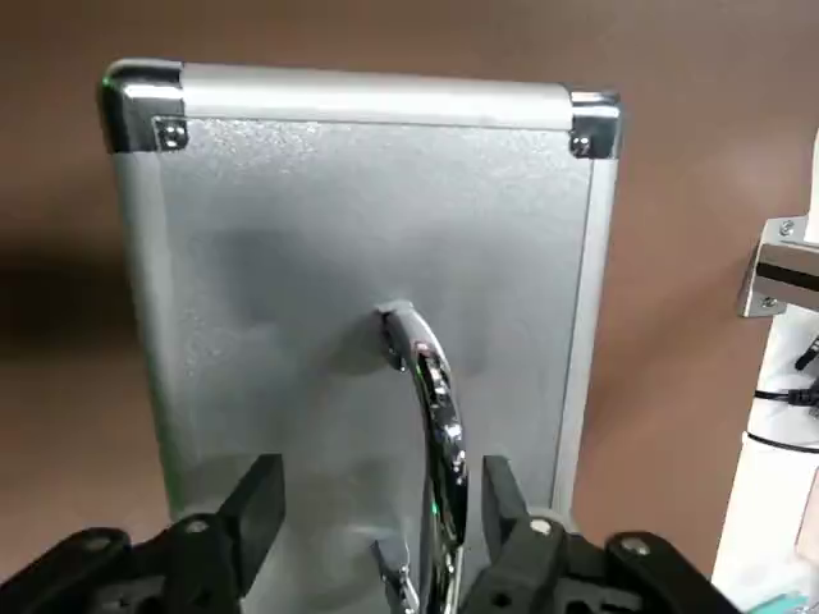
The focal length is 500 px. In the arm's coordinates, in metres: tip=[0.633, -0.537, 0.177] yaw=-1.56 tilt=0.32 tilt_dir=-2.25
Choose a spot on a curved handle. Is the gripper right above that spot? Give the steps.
Curved handle: pixel (434, 411)
Spot straight below the gripper: (375, 441)
Error right in the picture: about 0.009 m
Error up in the picture: about 0.033 m
Picture right, in the arm's axes = (cos(yaw), sin(yaw)) = (cos(-1.56), sin(-1.56)) = (0.011, -1.000)
Picture up, in the arm's axes = (-sin(yaw), cos(yaw)) = (1.000, 0.011)
Move = error right * picture right + error up * picture up = 0.009 * (0.011, -1.000) + 0.033 * (1.000, 0.011) = (0.033, -0.009) m
Target = tip + move = (0.633, -0.537) + (0.033, -0.009) = (0.666, -0.546) m
Length of the move = sqrt(0.033^2 + (-0.009)^2) = 0.034 m
Lined up (within 0.02 m)? 0.034 >= 0.02, so no
